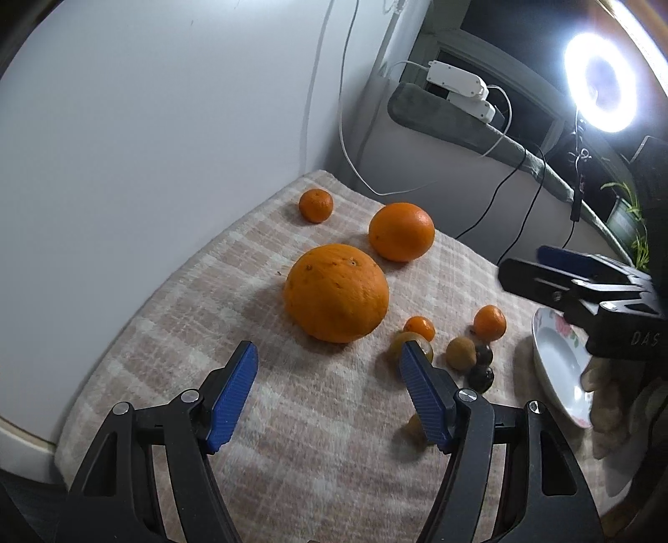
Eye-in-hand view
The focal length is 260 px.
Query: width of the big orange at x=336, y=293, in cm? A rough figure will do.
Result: 7 centimeters
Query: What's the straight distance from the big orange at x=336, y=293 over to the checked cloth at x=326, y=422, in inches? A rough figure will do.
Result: 3 inches
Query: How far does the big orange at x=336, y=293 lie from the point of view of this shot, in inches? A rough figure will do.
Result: 6 inches
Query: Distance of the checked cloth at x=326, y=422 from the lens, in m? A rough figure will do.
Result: 0.14 meters
